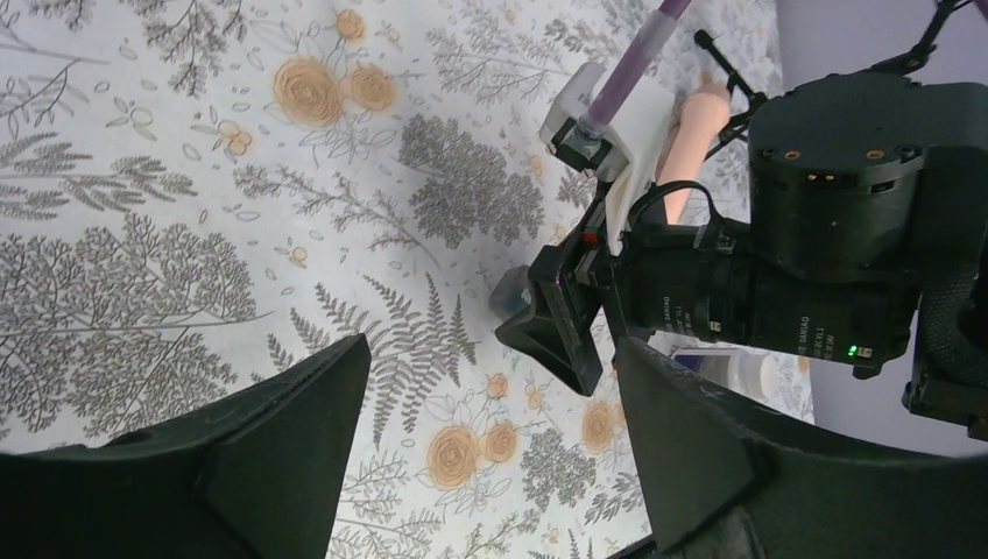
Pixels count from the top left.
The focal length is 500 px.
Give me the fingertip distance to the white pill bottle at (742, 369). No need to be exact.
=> 37cm
